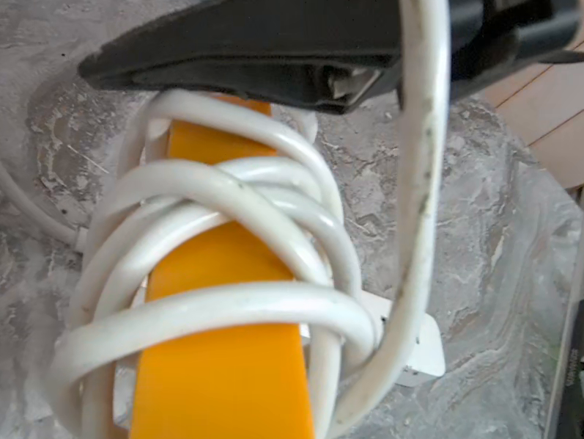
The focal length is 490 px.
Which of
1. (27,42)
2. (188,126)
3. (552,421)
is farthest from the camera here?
(552,421)

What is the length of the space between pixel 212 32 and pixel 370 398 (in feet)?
0.264

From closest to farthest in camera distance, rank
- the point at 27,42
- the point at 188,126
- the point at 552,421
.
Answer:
1. the point at 188,126
2. the point at 27,42
3. the point at 552,421

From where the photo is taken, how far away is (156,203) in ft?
0.306

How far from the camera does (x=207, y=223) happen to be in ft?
0.309

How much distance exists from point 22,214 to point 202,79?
158 millimetres

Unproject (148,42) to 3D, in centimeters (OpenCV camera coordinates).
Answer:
(-3.5, -3.9, 11.3)

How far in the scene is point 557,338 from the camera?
472mm

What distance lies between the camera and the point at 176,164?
0.092m

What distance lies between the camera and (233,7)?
0.348 ft

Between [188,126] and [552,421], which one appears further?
[552,421]

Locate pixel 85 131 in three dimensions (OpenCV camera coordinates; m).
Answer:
(-0.120, -0.047, 0.270)

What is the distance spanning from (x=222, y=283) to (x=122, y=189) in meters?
0.027

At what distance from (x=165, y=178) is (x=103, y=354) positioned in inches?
1.26

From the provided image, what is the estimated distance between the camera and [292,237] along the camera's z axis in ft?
0.310

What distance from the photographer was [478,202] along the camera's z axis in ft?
1.638

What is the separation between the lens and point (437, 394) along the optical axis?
0.348 metres

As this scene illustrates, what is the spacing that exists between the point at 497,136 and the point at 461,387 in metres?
0.315

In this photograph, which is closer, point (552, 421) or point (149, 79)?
point (149, 79)

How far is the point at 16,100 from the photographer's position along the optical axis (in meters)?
0.252

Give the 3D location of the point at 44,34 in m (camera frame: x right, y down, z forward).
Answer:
(-0.152, -0.105, 0.283)

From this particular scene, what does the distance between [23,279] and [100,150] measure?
8.6 cm
